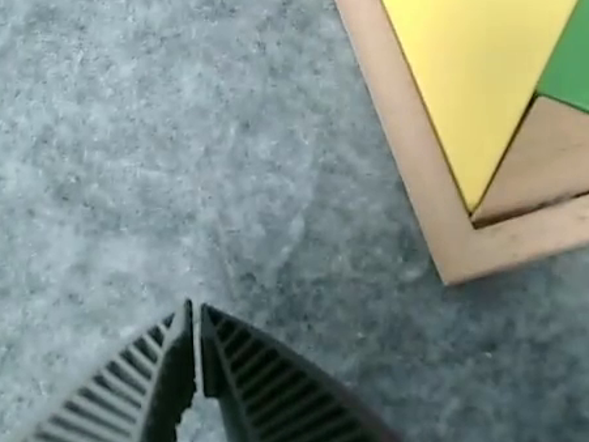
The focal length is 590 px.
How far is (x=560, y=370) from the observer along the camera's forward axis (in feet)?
0.45

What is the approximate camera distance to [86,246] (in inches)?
6.38

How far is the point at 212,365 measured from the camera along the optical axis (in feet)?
0.38

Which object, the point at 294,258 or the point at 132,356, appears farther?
the point at 294,258

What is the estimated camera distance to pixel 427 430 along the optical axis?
138 mm

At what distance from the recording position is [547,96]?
0.14 metres

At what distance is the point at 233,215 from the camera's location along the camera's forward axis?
0.16 meters

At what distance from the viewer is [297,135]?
0.16m

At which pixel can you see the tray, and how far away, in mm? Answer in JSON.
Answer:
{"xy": [400, 156], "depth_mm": 147}

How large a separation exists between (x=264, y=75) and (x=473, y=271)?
7.7cm

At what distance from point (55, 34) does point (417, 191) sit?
12.1 cm

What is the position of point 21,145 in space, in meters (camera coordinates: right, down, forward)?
(-0.081, -0.022, 0.171)

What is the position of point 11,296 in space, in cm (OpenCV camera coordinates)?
(-8.0, 2.1, 16.2)

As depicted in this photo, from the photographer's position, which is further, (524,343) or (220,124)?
(220,124)

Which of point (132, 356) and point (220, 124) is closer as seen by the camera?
point (132, 356)

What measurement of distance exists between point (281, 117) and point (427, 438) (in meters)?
0.09

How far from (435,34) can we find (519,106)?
0.090 feet

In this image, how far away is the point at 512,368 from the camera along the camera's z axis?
5.45 inches
